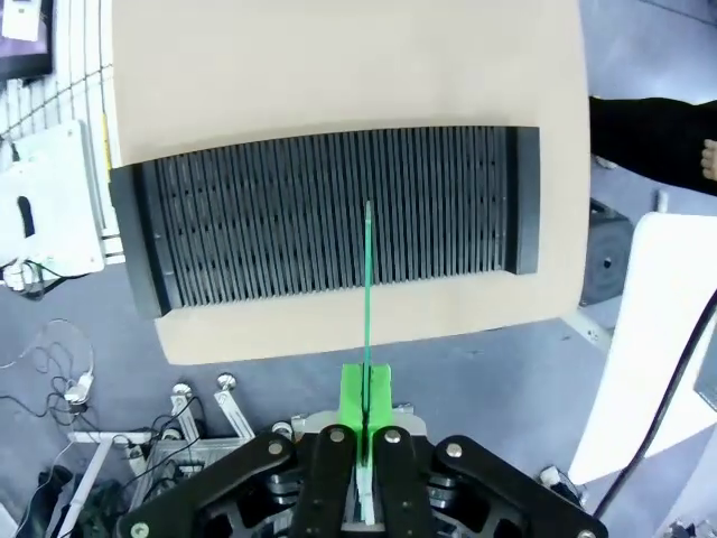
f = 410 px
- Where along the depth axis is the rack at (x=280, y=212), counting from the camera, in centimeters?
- around 42.8cm
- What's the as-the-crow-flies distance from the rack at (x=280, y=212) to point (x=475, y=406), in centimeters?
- around 155.6cm
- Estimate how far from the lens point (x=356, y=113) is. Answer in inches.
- around 16.6in
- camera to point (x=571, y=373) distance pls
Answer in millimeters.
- around 1725mm
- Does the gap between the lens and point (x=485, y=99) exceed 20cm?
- yes
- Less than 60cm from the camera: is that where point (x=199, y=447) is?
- no
